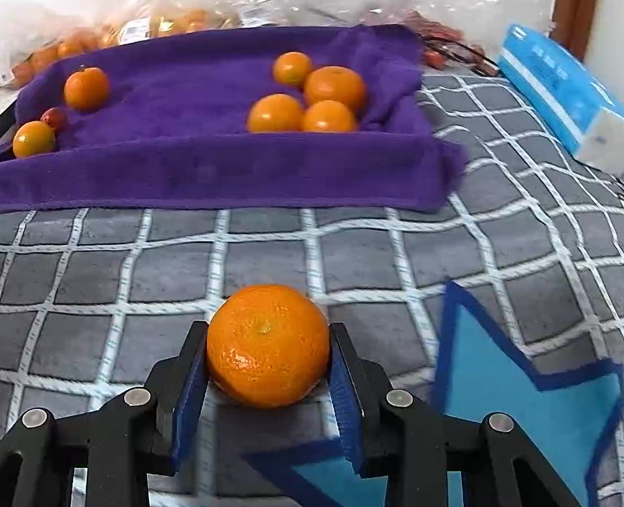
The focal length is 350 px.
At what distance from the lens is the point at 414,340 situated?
0.429 ft

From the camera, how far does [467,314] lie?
0.138m

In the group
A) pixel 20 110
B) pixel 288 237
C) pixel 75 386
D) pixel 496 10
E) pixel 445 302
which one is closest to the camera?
pixel 75 386

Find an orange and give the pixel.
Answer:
(269,346)

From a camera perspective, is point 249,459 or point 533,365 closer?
point 249,459

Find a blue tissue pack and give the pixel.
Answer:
(568,96)

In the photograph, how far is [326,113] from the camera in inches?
7.05

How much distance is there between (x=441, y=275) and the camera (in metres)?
0.150

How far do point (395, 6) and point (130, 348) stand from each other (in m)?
0.390

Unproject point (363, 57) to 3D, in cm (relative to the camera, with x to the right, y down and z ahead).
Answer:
(4.5, -15.3, 24.2)

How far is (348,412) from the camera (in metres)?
0.083

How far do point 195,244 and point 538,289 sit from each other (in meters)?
0.165

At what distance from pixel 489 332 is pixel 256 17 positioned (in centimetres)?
37.4

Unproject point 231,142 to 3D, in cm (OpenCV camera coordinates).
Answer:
(-3.6, -5.2, 15.3)

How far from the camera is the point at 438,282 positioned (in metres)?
0.148

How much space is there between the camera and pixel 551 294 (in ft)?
0.450

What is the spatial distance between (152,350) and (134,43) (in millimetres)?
311

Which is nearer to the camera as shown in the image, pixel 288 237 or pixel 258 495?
pixel 258 495

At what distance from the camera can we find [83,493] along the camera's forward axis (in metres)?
0.081
